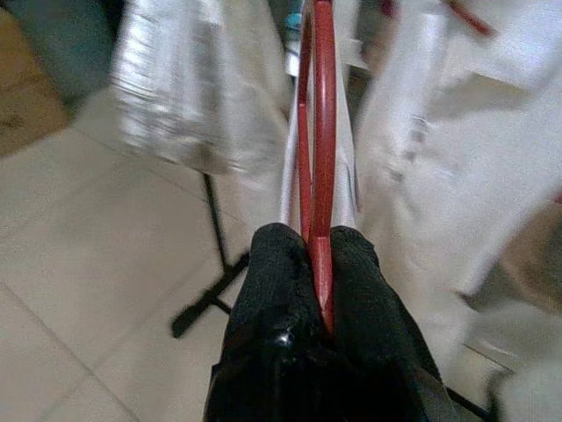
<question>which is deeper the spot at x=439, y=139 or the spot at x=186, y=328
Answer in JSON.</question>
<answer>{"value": "spot at x=186, y=328"}</answer>
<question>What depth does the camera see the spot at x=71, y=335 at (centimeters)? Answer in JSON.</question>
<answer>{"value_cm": 83}</answer>
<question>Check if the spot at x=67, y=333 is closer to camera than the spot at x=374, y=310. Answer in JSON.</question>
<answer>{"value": false}</answer>
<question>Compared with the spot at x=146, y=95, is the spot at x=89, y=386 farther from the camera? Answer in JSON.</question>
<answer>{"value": true}</answer>
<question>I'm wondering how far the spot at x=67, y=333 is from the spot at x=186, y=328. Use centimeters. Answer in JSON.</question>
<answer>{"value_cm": 29}</answer>
